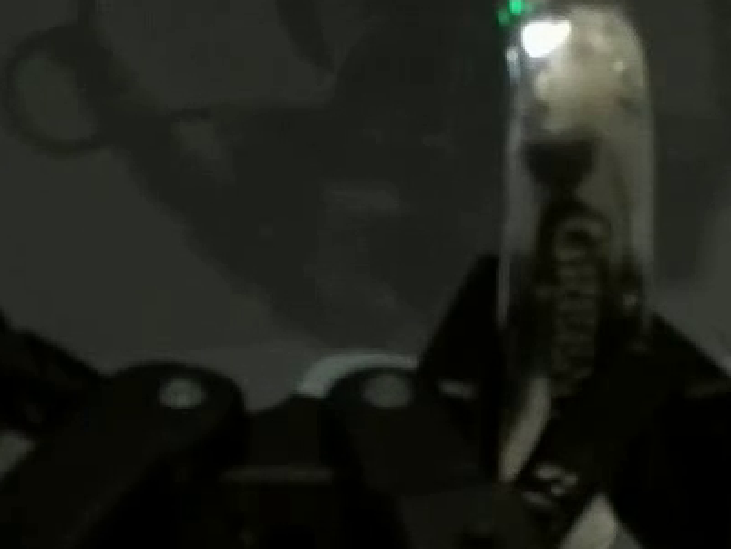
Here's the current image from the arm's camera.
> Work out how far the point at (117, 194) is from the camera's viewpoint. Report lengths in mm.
Depth: 228 millimetres.
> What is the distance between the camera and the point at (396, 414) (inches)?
The point at (396, 414) sits about 4.9 inches away.
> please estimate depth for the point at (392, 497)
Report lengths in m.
Approximately 0.106 metres.
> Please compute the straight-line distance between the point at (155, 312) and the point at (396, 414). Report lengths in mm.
I'd say 118 millimetres.
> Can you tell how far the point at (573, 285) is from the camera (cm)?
Close to 14.9 centimetres.
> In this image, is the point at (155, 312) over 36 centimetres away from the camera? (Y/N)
N
